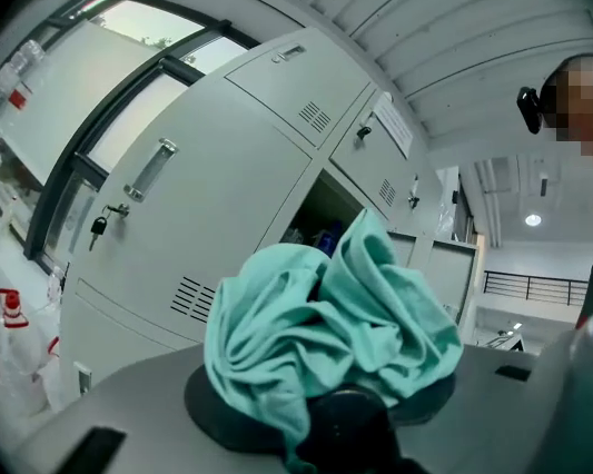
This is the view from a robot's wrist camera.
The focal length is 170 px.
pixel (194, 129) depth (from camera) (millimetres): 250
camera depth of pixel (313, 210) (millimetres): 647
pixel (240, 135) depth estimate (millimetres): 285
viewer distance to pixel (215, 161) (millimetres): 268
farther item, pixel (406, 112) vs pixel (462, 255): pixel (406, 112)
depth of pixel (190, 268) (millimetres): 250
